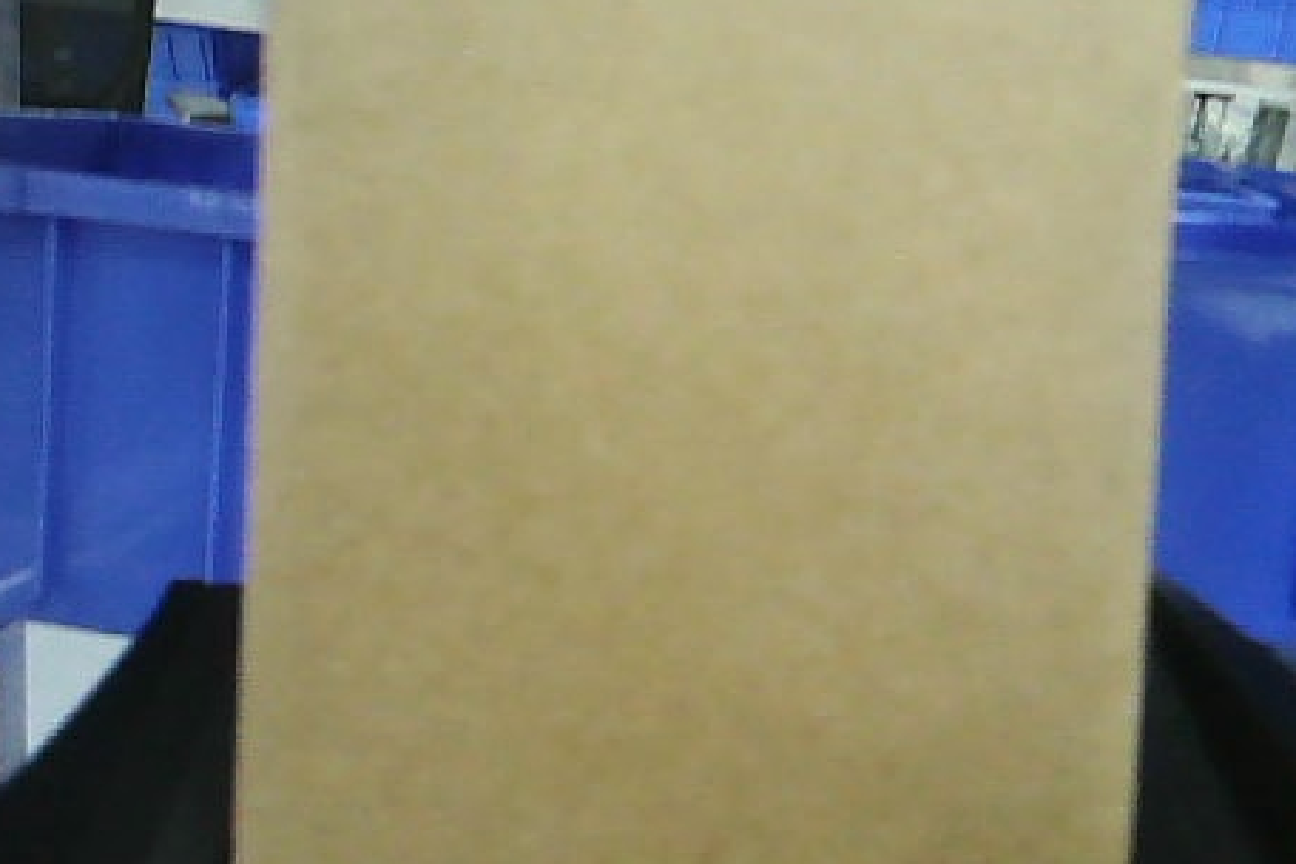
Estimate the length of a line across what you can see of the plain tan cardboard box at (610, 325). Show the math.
True size ≈ 5.1 cm
Endpoints: (260, 313), (1163, 344)
Size in the image = √((1163 − 260)² + (344 − 313)²) = 904 px
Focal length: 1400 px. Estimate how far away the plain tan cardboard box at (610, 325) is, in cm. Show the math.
Depth = focal length × true size ÷ size in the image = 1400 × 5.1 ÷ 904 = 7.9 cm
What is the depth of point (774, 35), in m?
0.075
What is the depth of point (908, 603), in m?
0.079
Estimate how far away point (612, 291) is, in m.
0.076
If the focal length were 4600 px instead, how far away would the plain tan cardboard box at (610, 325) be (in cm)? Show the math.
Depth = focal length × true size ÷ size in the image = 4600 × 5.1 ÷ 904 = 26.0 cm
